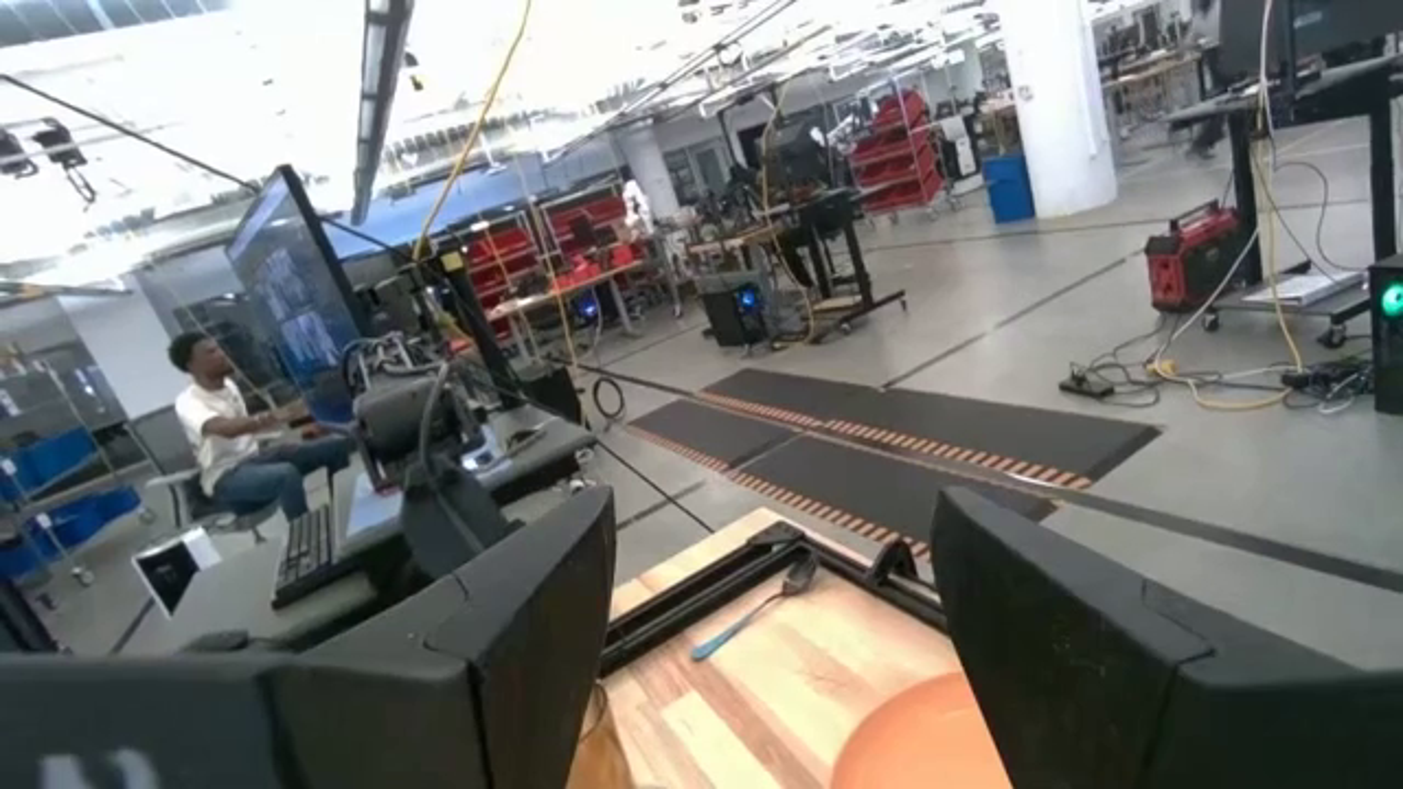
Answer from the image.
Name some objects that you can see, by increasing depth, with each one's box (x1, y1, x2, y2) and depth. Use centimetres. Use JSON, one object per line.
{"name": "orange plate", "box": [831, 673, 1011, 789], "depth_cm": 61.9}
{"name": "spoon with blue handle", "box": [691, 554, 818, 662], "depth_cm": 89.7}
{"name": "black computer monitor", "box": [226, 167, 370, 423], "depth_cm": 120.1}
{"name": "black keyboard", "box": [272, 506, 355, 609], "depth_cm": 126.2}
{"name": "black floor mat", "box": [704, 370, 1160, 487], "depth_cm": 292.4}
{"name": "black floor mat", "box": [739, 436, 1054, 544], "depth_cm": 328.3}
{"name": "red portable generator", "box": [1144, 199, 1247, 313], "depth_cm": 357.8}
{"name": "black floor mat", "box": [629, 399, 796, 469], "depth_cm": 445.9}
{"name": "blue bin", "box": [0, 427, 96, 502], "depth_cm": 488.9}
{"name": "blue bin", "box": [0, 487, 140, 579], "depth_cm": 540.9}
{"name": "red storage rack", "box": [463, 213, 539, 338], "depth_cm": 599.0}
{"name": "red storage rack", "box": [541, 182, 627, 256], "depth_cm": 609.7}
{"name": "red storage rack", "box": [851, 90, 943, 213], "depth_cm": 620.8}
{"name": "blue bin", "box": [984, 156, 1035, 224], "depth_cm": 622.5}

